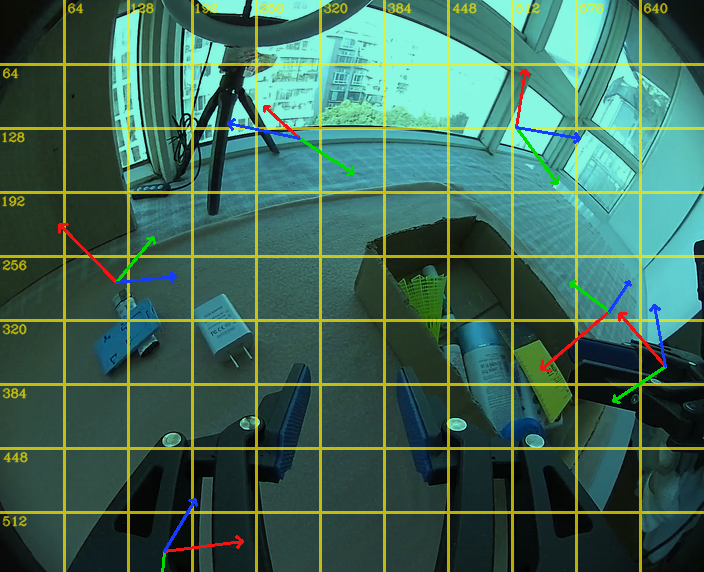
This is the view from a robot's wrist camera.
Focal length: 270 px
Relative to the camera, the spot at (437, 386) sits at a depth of 192 mm.
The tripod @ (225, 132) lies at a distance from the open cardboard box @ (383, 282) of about 272 mm.
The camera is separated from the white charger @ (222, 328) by 195 mm.
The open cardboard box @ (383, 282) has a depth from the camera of 211 mm.
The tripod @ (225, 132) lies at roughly 262 mm from the camera.
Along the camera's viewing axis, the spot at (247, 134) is 401 mm out.
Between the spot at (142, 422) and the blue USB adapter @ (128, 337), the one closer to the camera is the spot at (142, 422).
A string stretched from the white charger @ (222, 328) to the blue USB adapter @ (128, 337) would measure 98 mm.
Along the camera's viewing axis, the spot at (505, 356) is 220 mm out.
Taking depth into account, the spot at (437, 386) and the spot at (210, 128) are 506 mm apart.
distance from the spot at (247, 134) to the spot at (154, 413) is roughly 463 mm
